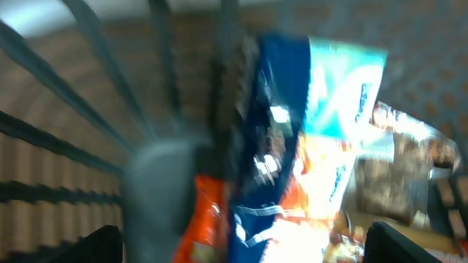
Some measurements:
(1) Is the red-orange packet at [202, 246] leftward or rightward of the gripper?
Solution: left
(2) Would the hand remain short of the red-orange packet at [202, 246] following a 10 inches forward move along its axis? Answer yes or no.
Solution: no
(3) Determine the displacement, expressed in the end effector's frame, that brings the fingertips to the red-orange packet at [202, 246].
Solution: left 0.7 inches, down 4.7 inches and forward 4.4 inches
